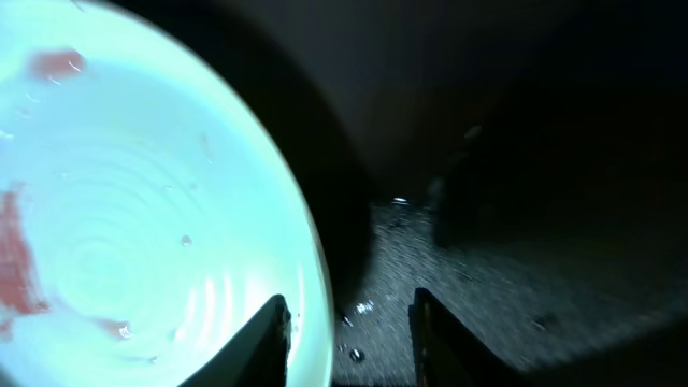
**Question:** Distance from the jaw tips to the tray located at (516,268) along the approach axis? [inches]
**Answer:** 0.5 inches

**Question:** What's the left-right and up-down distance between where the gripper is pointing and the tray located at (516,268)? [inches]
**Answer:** right: 2.1 inches and up: 0.3 inches

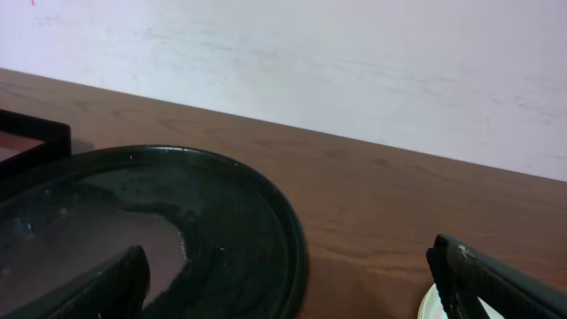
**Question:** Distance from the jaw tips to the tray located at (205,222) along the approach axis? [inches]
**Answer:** 7.9 inches

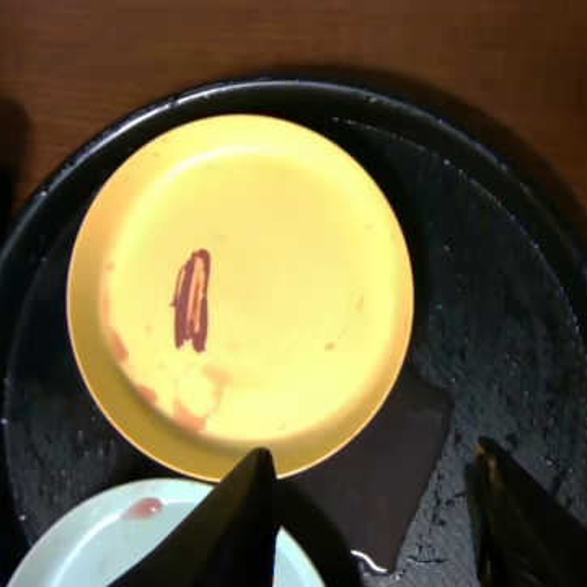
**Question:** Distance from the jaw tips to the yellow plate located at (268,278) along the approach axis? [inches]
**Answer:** 7.3 inches

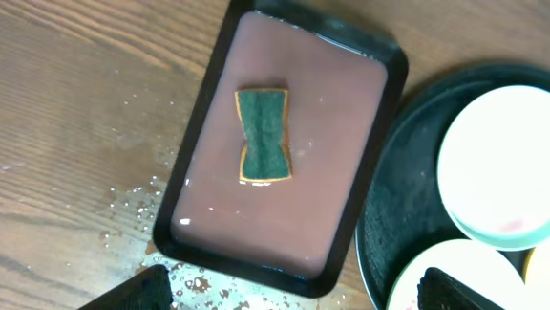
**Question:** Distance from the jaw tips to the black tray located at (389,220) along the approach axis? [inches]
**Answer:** 8.8 inches

